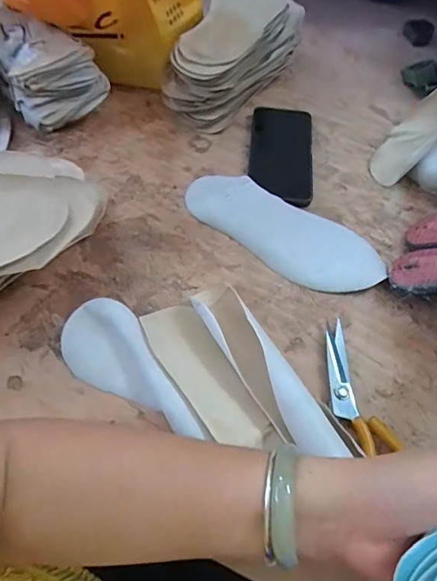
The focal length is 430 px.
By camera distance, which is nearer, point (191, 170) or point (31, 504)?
point (31, 504)

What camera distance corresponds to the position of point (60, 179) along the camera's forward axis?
1.363 feet

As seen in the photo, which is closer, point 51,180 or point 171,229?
point 51,180

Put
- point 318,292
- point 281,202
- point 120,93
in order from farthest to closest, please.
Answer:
point 120,93, point 281,202, point 318,292

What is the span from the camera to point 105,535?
265 millimetres

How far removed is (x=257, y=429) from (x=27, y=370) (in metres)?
0.205

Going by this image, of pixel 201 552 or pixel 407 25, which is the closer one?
pixel 201 552

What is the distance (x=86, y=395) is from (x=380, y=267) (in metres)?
0.311

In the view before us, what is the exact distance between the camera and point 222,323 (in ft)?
1.335

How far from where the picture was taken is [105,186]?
50.4 cm

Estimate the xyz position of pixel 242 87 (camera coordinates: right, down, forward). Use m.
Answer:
(0.032, -0.264, 0.550)

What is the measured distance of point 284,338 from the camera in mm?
405

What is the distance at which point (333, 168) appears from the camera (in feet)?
1.758

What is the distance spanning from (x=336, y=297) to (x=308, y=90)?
0.361m

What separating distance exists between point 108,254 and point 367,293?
0.271 metres

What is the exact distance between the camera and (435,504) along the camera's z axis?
8.84 inches

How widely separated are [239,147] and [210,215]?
0.418 ft

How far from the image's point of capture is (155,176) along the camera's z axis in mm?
513

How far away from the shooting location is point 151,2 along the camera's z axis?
0.526m

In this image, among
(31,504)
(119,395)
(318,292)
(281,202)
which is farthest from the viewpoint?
(281,202)

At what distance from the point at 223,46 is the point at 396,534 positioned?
0.501 metres

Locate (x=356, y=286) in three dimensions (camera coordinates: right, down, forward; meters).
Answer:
(0.140, -0.004, 0.428)

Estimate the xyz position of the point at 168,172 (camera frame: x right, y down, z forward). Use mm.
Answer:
(-59, -143, 516)
